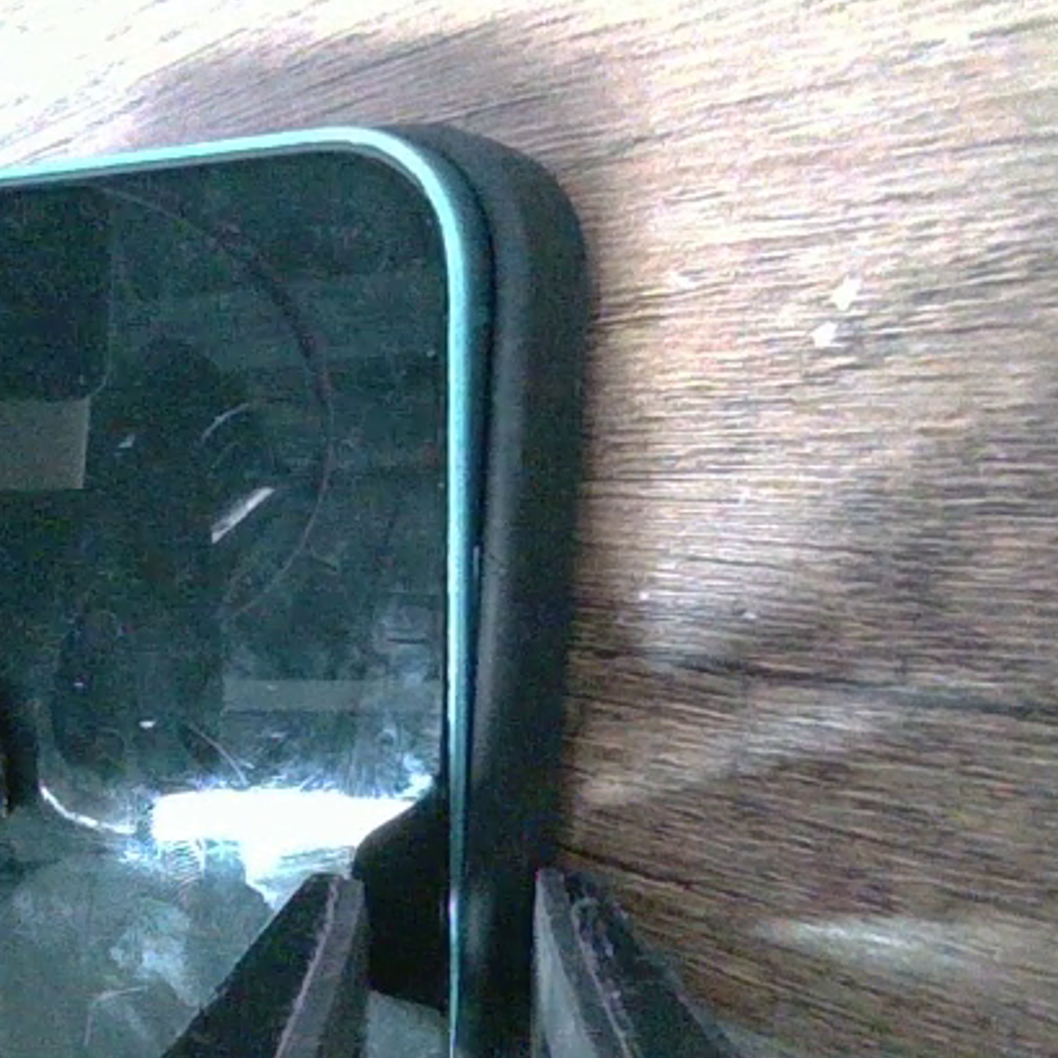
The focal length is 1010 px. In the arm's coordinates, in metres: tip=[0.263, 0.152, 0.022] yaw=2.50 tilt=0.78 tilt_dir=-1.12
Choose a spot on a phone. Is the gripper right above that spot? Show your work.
Phone: pixel (249, 389)
Where the gripper would land: (448, 935)
Error right in the image ≈ -0.015 m
Error up in the image ≈ 0.051 m
Image right, in the arm's axes = (cos(yaw), sin(yaw)) = (cos(2.50), sin(2.50)) = (-0.801, 0.598)
Image up, in the arm's axes = (-sin(yaw), cos(yaw)) = (-0.598, -0.801)
Move = error right × image right + error up × image up = -0.015 × (-0.801, 0.598) + 0.051 × (-0.598, -0.801) = (-0.018, -0.050) m
Target = tip + move = (0.263, 0.152) + (-0.018, -0.050) = (0.245, 0.102) m
Length of the move = √((-0.018)² + (-0.050)²) = 0.053 m
Lined up (within 0.02 m)? 0.053 ≥ 0.02, so no
